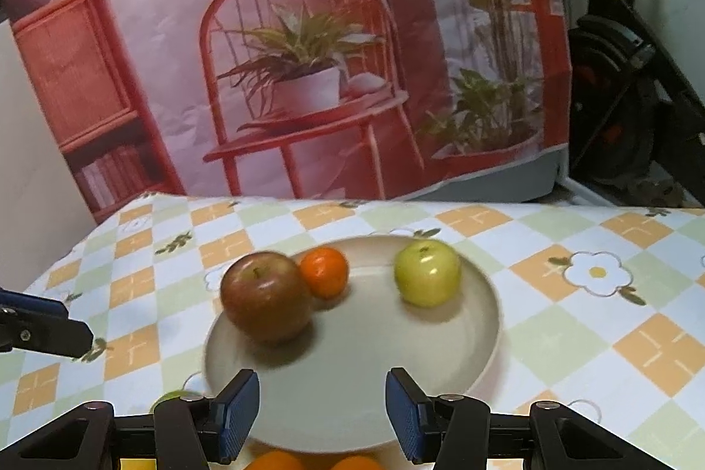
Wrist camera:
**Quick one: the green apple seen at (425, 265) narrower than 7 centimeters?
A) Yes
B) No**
A

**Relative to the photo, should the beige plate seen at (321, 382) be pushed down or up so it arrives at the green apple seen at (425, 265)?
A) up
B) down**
A

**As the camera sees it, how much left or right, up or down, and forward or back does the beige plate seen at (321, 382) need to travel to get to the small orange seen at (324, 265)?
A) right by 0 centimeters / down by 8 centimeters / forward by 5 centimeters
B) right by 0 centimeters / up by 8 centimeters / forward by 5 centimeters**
B

